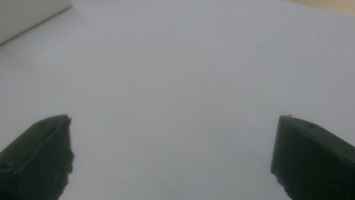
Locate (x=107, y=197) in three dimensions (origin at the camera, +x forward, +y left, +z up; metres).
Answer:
(0.188, 0.051, -0.072)

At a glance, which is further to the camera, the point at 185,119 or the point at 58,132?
the point at 185,119

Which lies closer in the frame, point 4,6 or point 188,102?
point 188,102

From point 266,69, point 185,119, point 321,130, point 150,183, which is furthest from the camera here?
point 266,69

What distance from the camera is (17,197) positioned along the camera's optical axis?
0.059 metres

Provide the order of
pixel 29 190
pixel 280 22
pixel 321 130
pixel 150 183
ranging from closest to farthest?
pixel 29 190 → pixel 321 130 → pixel 150 183 → pixel 280 22

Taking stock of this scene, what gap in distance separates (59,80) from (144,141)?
0.419 ft

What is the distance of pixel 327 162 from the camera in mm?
77

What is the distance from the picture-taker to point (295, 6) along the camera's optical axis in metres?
0.383

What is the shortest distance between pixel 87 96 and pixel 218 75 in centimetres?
13.5

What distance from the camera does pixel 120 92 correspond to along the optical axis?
26.7 centimetres

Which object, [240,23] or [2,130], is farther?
[240,23]

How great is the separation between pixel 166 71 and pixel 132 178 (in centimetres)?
12.9

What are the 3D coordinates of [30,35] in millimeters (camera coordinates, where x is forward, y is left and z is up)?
(343, 199, 88)

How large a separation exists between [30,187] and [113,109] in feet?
0.618

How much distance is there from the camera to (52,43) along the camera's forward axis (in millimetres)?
328

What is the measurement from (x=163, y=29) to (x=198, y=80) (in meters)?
0.108

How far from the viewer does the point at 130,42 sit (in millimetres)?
328

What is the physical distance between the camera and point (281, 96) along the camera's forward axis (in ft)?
0.863

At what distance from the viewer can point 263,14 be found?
1.218 ft

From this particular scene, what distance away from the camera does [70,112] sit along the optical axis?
0.247 m

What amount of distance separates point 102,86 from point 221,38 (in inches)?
6.12

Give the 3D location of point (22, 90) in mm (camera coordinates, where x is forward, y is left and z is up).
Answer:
(268, 165, 11)
